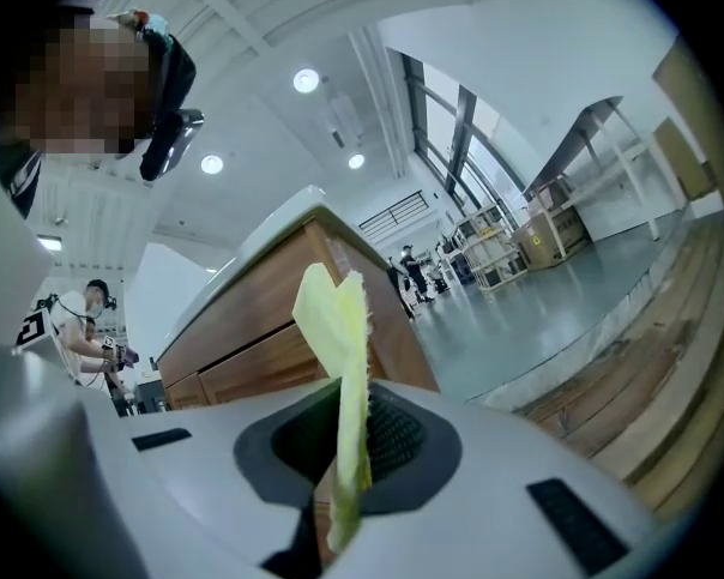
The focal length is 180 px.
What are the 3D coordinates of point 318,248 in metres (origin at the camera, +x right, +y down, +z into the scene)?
(-0.036, -0.033, 0.143)

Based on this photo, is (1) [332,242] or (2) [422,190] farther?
(2) [422,190]

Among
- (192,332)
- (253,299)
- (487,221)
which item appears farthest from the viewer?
(487,221)

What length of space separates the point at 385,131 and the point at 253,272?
19.670 ft

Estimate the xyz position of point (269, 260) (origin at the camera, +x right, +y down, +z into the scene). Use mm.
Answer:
(-90, -28, 160)

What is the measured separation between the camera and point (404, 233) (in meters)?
5.77

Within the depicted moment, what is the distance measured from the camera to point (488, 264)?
188.8 cm

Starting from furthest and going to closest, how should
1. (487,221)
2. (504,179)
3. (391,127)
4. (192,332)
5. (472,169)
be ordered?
1. (391,127)
2. (472,169)
3. (504,179)
4. (487,221)
5. (192,332)

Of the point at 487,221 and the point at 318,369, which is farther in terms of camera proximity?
the point at 487,221

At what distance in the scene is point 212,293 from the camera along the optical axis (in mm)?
184

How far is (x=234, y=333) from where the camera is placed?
0.581ft

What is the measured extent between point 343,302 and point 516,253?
2435 millimetres

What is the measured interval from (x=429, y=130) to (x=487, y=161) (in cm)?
200.5

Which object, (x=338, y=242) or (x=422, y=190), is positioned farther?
(x=422, y=190)

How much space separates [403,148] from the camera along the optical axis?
4.69 meters

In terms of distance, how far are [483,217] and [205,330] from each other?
8.322 feet

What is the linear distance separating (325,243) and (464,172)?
4.72 metres

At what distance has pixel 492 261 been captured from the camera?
6.106ft

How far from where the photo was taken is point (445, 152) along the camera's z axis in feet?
11.59

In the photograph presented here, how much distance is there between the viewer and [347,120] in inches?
141.17

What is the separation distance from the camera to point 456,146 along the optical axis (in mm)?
2911

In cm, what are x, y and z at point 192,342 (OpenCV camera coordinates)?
(-26.9, 8.5, 21.4)

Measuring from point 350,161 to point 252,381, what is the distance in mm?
6122
